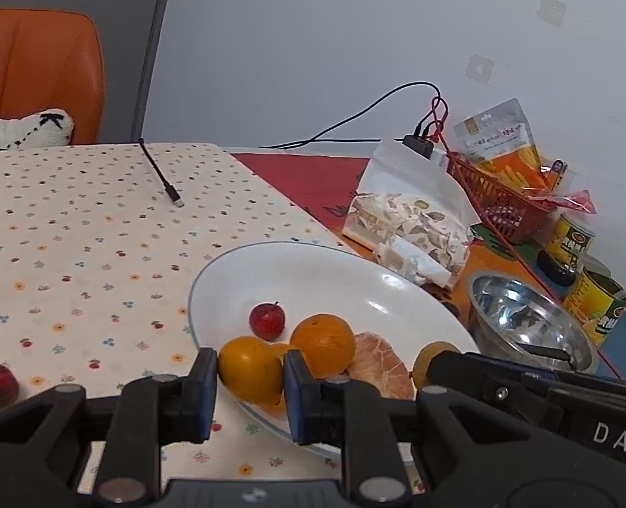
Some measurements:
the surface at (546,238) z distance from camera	70.1 cm.
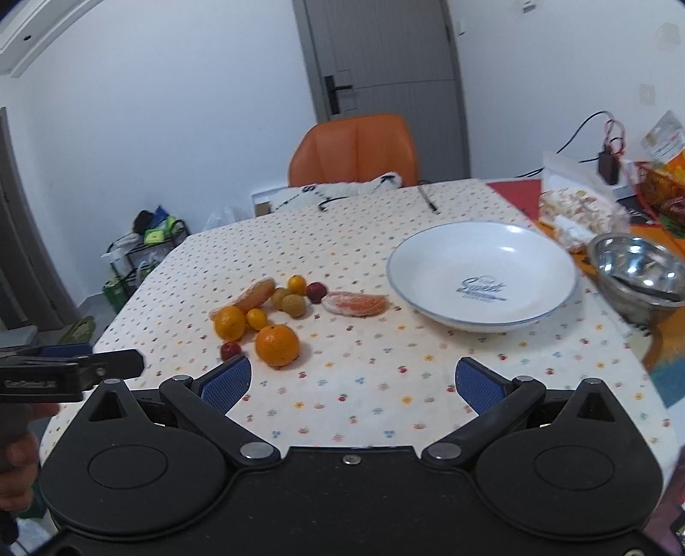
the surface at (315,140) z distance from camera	107.5 cm.
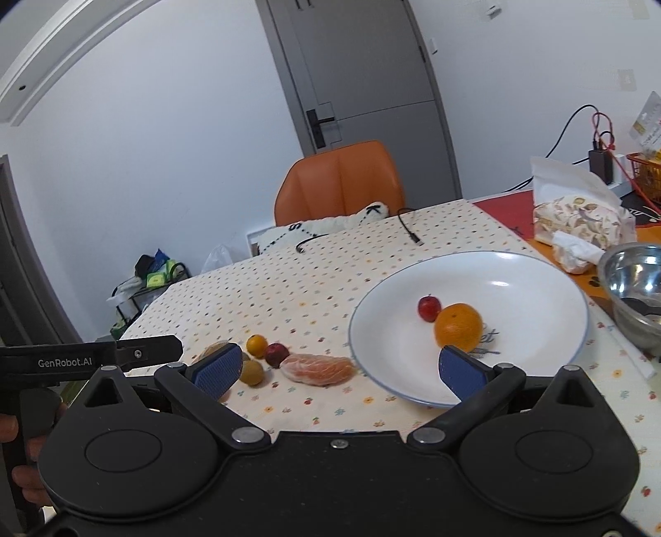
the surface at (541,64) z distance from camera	64.3 cm.
